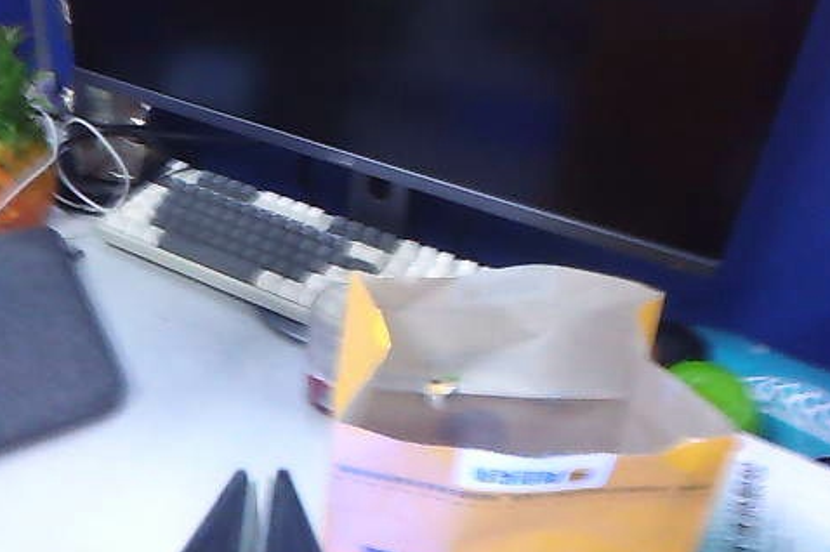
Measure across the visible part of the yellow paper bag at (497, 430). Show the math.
Physical span ≈ 14.6 cm
Edges: (334, 430), (730, 430)
Span in the image = 730 - 334 = 396 px
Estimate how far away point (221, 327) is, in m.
0.744
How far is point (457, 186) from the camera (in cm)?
64.8
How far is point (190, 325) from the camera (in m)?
0.744
